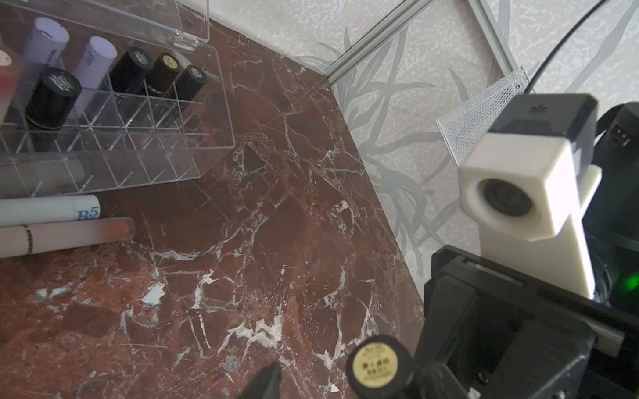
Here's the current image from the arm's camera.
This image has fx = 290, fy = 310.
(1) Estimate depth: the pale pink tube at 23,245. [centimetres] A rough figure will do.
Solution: In camera coordinates, the pale pink tube at 23,245 has a depth of 22 centimetres.
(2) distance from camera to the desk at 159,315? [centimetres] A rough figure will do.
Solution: The desk at 159,315 has a depth from the camera of 27 centimetres.
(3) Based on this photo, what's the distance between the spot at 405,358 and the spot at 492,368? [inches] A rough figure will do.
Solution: The actual distance between the spot at 405,358 and the spot at 492,368 is close to 4 inches.
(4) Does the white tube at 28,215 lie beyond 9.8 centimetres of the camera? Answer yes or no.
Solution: Yes
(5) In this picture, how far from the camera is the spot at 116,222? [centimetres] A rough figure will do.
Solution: From where the picture was taken, the spot at 116,222 is about 26 centimetres away.
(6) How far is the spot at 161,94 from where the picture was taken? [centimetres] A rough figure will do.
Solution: The spot at 161,94 sits 31 centimetres from the camera.
